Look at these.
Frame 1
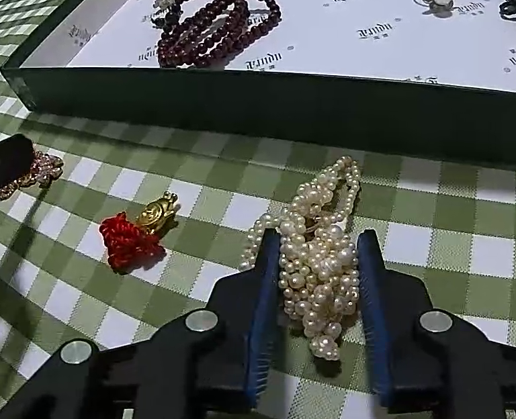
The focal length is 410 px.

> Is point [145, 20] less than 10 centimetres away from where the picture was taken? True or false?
False.
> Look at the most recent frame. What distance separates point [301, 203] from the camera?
About 14.0 centimetres.
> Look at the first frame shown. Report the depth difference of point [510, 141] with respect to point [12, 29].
About -20.0 centimetres.
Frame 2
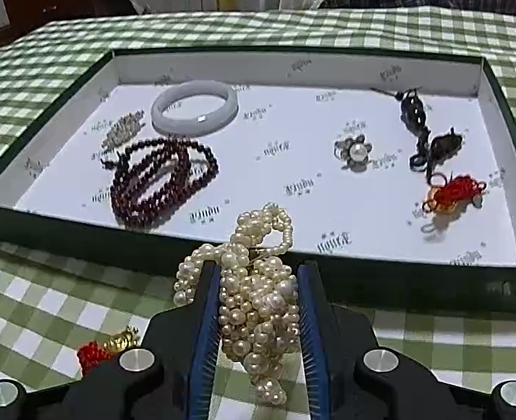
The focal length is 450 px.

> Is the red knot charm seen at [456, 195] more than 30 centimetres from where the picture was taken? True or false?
False.
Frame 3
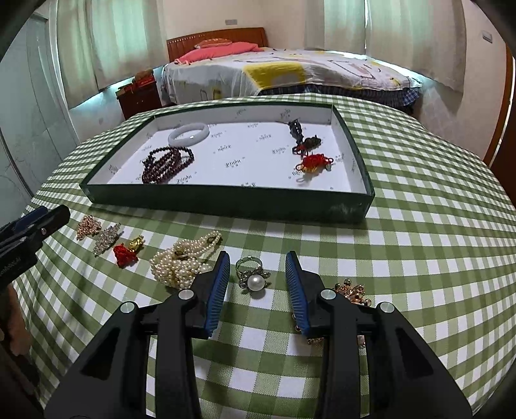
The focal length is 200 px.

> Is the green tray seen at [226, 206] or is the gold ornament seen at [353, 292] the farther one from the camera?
The green tray.
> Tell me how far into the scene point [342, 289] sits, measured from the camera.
About 11.8 centimetres.
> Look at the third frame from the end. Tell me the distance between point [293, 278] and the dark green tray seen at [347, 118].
About 6.1 centimetres.
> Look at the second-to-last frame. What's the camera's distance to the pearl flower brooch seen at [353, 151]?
About 27.9 centimetres.
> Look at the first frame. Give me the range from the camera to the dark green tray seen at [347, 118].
About 14.1 centimetres.
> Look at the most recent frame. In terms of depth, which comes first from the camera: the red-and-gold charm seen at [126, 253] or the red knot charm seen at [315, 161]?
The red-and-gold charm.
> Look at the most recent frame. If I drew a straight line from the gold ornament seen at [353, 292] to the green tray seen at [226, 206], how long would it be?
About 11.8 centimetres.
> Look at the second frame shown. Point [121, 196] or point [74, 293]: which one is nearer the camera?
Point [74, 293].
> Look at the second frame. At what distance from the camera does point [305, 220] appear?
About 25.4 centimetres.
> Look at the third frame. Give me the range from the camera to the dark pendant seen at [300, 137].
About 24.7 centimetres.
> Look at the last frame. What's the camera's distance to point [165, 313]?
About 6.3 centimetres.
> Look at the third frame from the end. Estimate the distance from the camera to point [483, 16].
About 18.1 centimetres.
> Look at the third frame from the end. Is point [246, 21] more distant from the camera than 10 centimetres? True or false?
True.
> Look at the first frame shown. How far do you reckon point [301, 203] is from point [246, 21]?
About 12.8 centimetres.
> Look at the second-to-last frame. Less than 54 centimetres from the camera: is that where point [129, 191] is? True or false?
True.
